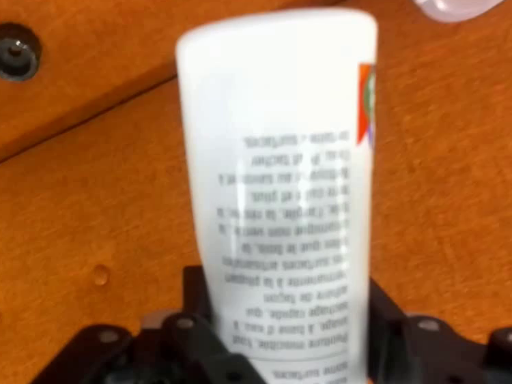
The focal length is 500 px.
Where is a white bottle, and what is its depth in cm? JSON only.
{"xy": [277, 78], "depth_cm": 11.5}
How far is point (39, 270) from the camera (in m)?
0.632
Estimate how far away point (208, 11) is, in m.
0.588
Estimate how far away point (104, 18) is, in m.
0.585
